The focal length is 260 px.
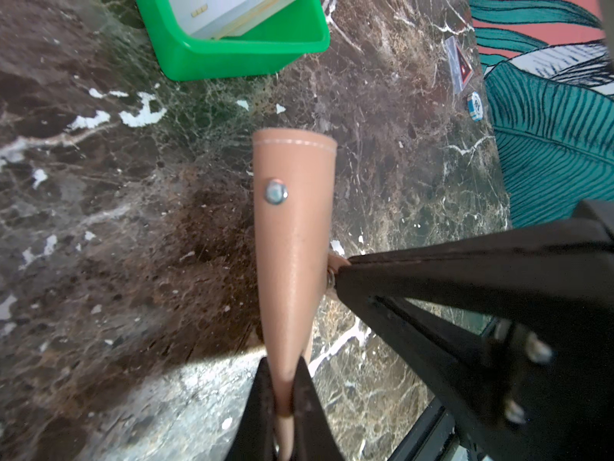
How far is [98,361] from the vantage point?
9.8 cm

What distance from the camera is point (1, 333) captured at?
80 millimetres

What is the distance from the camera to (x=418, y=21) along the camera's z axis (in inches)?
12.81

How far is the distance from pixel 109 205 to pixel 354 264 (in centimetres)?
10.8

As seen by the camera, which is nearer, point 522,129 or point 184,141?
point 184,141

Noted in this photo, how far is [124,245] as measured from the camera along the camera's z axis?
10.6 centimetres

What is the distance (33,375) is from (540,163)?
68.6 cm

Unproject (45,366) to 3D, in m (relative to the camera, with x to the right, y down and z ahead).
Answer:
(-0.097, 0.047, 0.087)

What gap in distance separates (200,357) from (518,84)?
65.2cm

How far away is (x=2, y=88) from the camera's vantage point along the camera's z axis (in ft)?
0.27

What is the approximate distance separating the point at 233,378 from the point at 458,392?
0.10 metres

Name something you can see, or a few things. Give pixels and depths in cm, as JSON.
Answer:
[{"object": "snap stud", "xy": [276, 194], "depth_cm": 6.9}]

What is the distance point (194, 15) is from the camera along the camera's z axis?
11.2 cm

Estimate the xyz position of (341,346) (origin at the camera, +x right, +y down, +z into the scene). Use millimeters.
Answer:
(23, 76, 189)

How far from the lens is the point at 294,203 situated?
0.07m

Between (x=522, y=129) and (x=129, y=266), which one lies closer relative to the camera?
(x=129, y=266)

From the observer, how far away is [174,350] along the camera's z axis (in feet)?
0.38

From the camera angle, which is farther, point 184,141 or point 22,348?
point 184,141
